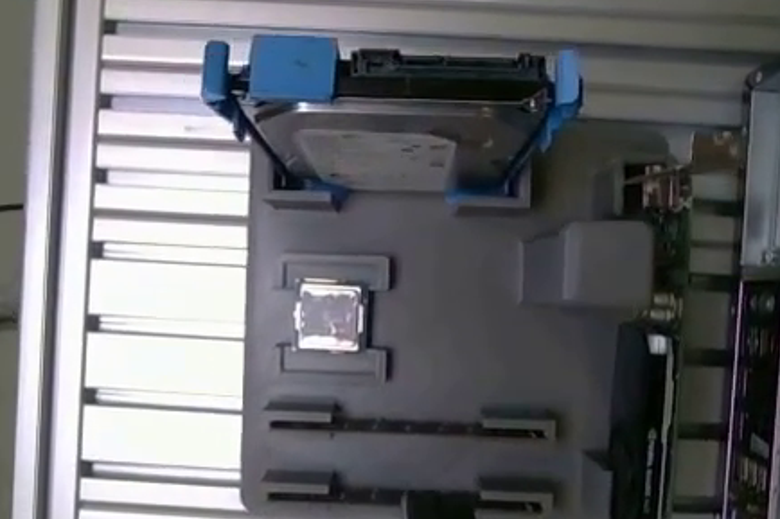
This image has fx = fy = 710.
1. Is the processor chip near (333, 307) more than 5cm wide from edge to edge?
no
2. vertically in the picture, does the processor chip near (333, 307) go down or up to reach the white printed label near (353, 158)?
up
